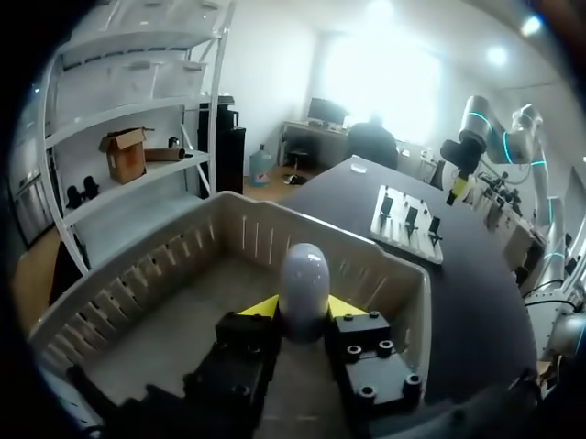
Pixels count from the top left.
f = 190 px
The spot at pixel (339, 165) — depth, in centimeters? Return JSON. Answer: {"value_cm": 68.7}
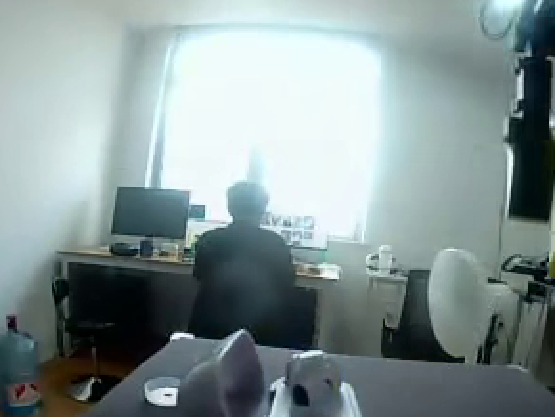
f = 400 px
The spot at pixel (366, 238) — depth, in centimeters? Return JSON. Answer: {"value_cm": 280.8}
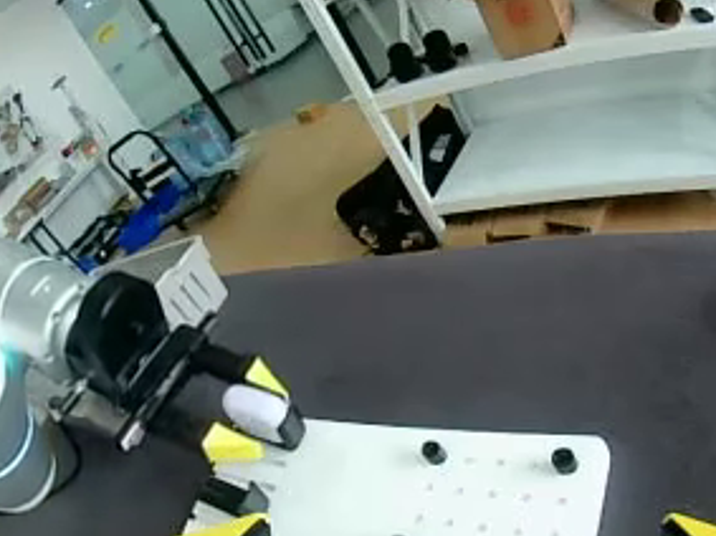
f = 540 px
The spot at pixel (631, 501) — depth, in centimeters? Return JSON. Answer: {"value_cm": 22.5}
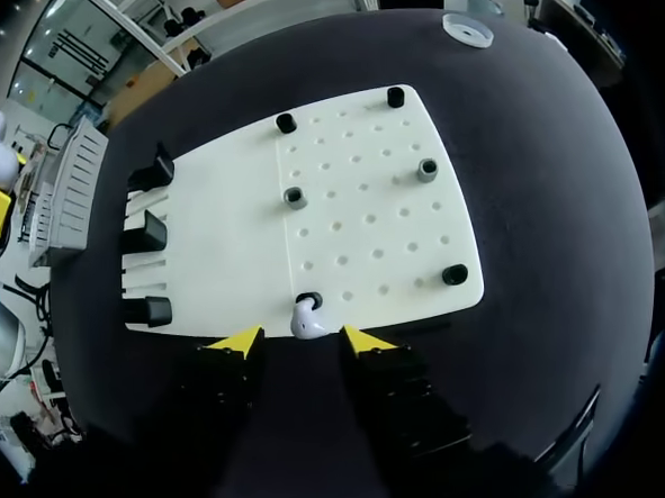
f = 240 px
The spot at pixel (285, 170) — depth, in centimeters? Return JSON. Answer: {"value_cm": 15.2}
